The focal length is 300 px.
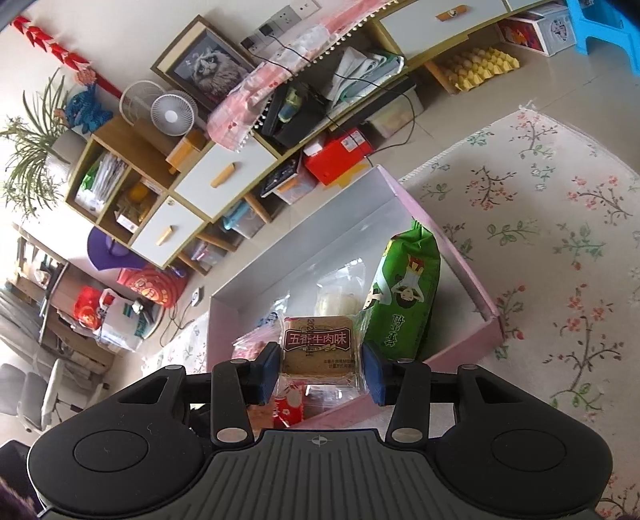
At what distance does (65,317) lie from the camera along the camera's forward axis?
4.612ft

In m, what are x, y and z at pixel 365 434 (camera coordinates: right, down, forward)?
(0.010, 0.034, 0.058)

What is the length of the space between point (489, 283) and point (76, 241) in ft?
6.490

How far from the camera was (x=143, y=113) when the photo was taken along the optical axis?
907 millimetres

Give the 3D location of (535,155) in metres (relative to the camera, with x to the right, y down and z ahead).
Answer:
(0.199, -0.112, 0.207)

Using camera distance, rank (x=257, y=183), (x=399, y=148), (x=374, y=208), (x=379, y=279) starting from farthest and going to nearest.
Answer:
(x=257, y=183)
(x=399, y=148)
(x=374, y=208)
(x=379, y=279)

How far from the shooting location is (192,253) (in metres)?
1.267

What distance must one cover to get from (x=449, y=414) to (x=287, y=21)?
1.222 m

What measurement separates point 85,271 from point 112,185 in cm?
106.0

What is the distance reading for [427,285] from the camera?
18.0 cm

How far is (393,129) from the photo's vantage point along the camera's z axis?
922 millimetres

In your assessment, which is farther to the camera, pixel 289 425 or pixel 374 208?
pixel 374 208

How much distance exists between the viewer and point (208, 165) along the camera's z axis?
0.930 metres

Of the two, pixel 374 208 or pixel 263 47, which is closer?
pixel 374 208

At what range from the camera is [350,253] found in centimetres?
30.1

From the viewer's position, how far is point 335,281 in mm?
270

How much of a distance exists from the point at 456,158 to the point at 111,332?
190.9 centimetres

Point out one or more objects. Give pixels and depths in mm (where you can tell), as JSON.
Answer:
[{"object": "tall green snack bag", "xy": [403, 293], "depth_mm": 177}, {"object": "brown biscuit packet", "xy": [317, 345], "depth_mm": 134}, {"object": "clear-wrapped white bun", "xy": [336, 301]}]
